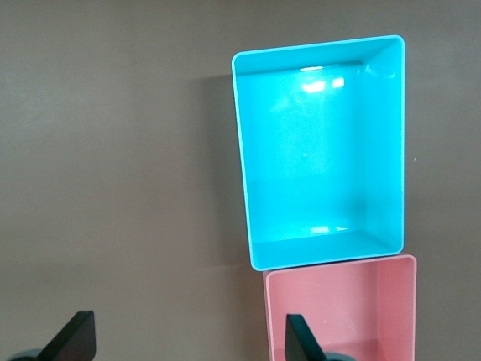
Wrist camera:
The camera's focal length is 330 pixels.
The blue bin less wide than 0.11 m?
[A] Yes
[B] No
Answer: B
